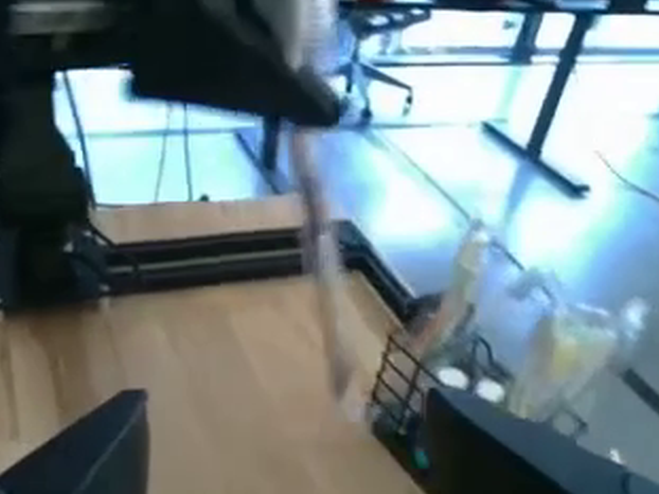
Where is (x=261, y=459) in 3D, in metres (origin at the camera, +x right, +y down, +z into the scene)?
(-0.058, 0.179, 0.567)

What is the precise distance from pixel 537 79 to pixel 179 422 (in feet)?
14.192

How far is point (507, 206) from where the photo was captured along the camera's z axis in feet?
10.159

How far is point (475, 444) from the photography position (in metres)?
0.090

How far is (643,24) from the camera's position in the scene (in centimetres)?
504.9

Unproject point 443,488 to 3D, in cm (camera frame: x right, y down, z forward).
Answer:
(1.6, 3.5, 10.0)

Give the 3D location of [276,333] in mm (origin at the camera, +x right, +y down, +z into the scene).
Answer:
(-56, 91, 712)

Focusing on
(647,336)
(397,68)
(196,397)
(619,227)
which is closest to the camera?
(196,397)

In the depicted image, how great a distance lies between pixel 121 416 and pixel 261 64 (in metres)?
0.196

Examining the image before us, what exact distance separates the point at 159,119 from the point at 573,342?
3.029 metres

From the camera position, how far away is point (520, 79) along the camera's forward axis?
14.689 ft

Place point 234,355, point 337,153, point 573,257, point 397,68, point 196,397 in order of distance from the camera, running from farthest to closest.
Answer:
point 397,68
point 337,153
point 573,257
point 234,355
point 196,397

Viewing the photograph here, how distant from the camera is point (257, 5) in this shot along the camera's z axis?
277mm

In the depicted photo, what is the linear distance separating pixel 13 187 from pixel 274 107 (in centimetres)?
43.2

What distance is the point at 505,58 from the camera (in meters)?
4.542

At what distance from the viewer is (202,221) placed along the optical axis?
872mm

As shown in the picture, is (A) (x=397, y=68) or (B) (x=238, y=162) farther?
(A) (x=397, y=68)

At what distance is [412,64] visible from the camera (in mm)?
4253

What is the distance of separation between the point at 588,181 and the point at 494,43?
140.8 centimetres

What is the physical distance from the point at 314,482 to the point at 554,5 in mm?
2532

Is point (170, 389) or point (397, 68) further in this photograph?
point (397, 68)

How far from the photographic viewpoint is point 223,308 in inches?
28.92
